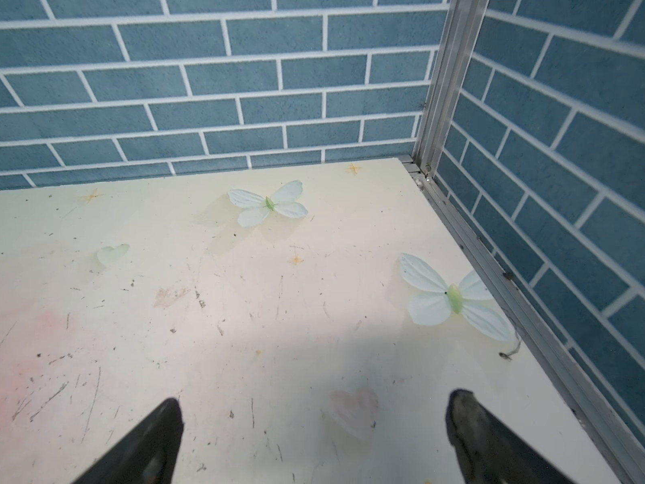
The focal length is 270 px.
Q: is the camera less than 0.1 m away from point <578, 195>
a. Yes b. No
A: b
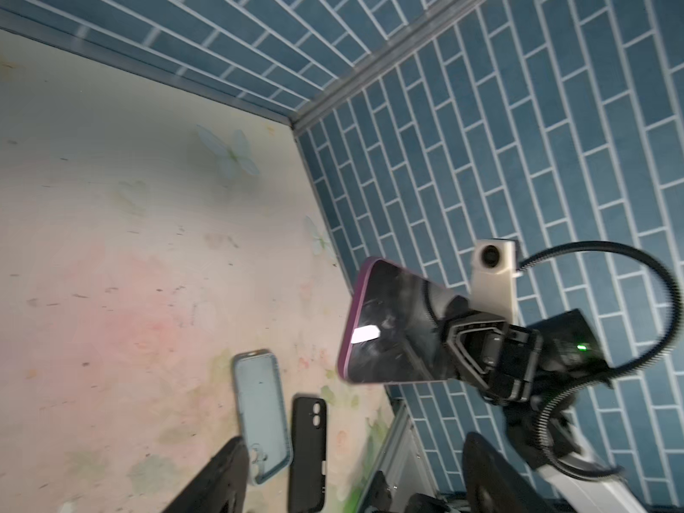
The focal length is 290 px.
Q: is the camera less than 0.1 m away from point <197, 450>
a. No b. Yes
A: a
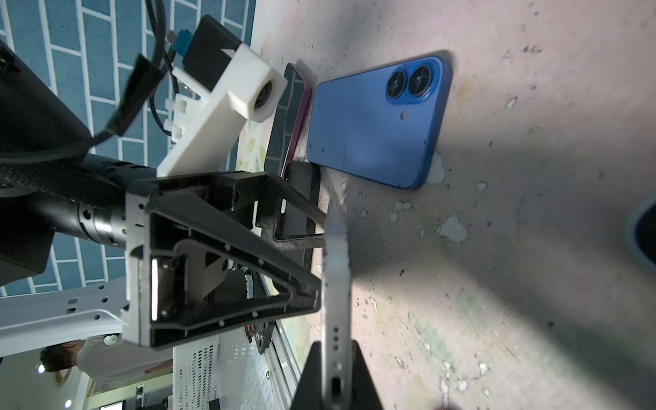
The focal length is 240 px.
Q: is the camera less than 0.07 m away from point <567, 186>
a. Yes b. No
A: b
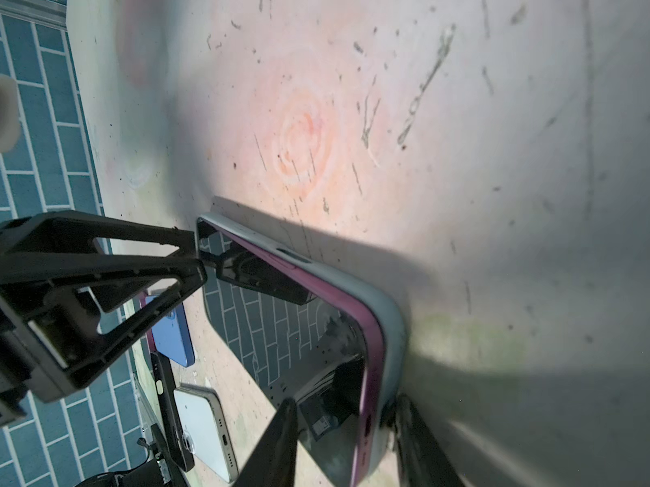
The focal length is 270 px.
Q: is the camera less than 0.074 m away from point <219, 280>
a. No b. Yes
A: a
